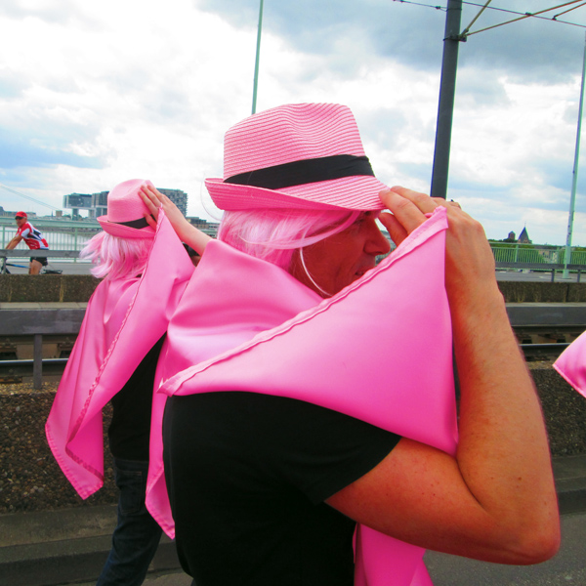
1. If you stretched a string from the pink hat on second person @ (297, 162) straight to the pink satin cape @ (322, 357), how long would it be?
0.37 metres
